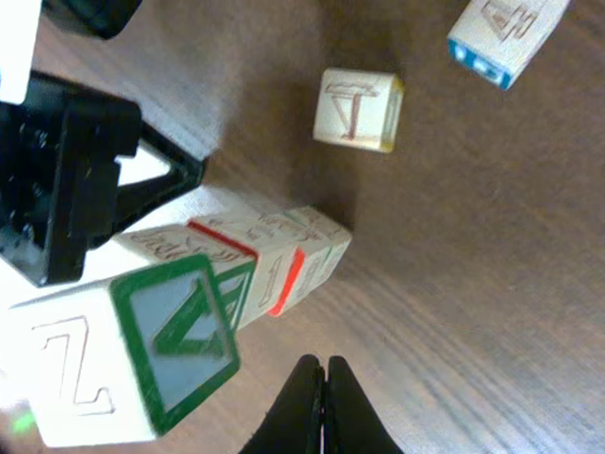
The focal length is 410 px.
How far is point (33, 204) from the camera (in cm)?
13.5
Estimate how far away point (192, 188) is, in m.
0.228
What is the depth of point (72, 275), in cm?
14.0
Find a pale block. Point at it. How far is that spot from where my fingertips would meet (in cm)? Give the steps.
Where the fingertips would meet: pixel (319, 376), depth ≈ 9.5 cm
Pale block: pixel (362, 95), depth ≈ 17.1 cm
Forward = object depth - fingertip depth = 17.1 - 9.5 = 7.6 cm
Right of the fingertips ≈ 1.8 cm
Down from the fingertips ≈ -8.9 cm
Distance = √(forward² + right² + down²) = √(7.6² + 1.8² + (-8.9)²) = 11.8 cm
